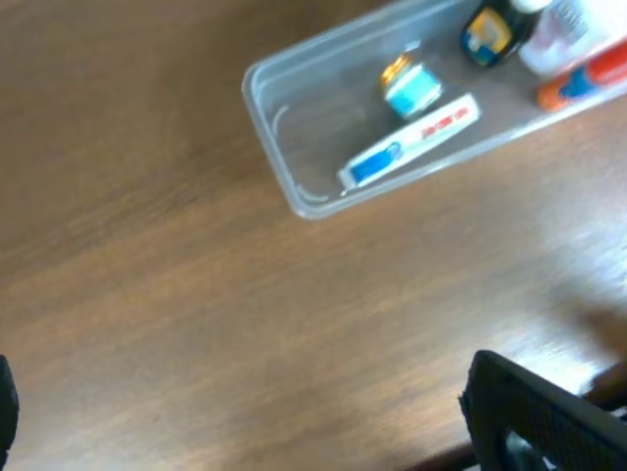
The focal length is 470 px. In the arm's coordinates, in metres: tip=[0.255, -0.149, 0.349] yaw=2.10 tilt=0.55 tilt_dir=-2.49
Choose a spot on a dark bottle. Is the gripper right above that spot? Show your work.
Dark bottle: pixel (500, 26)
Going straight down, the gripper lands at: (271, 282)
Offset right in the picture ≈ 0.192 m
Offset up in the picture ≈ 0.218 m
Picture right, in the arm's axes = (cos(yaw), sin(yaw)) = (cos(2.10), sin(2.10)) = (-0.505, 0.863)
Picture up, in the arm's axes = (-sin(yaw), cos(yaw)) = (-0.863, -0.505)
Move = offset right × picture right + offset up × picture up = 0.192 × (-0.505, 0.863) + 0.218 × (-0.863, -0.505) = (-0.285, 0.056) m
Target = tip + move = (0.255, -0.149) + (-0.285, 0.056) = (-0.030, -0.093) m
Length of the move = √((-0.285)² + 0.056²) = 0.290 m
Lined up (within 0.02 m)? 0.290 ≥ 0.02, so no
